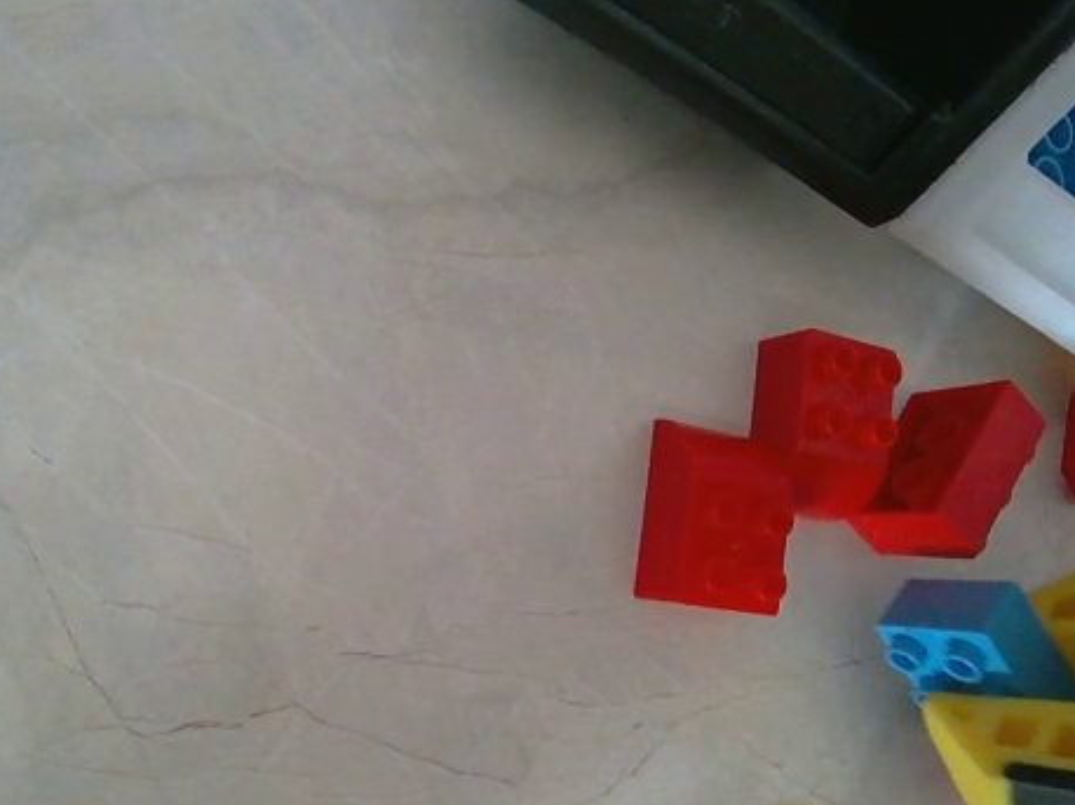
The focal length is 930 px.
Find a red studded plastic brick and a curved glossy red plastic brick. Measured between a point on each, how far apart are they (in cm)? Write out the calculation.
Red studded plastic brick: pixel (719, 517), depth ≈ 22.8 cm
Curved glossy red plastic brick: pixel (965, 447), depth ≈ 24.7 cm
Offset across the image ≈ 7.6 cm
Depth offset = 24.7 − 22.8 = 1.9 cm
Total distance = √(offset across the image² + depth offset²) = √(7.6² + 1.9²) = 7.8 cm
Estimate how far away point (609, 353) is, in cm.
23.9
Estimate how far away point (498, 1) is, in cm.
22.9
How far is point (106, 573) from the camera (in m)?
0.193
